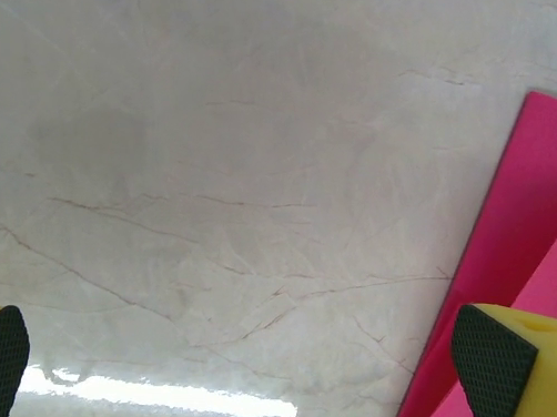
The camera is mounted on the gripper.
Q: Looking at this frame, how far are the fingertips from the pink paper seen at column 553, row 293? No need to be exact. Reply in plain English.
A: It measures 15 cm.
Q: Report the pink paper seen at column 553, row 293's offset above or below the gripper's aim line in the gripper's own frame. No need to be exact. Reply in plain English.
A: Move the gripper 5 cm down.
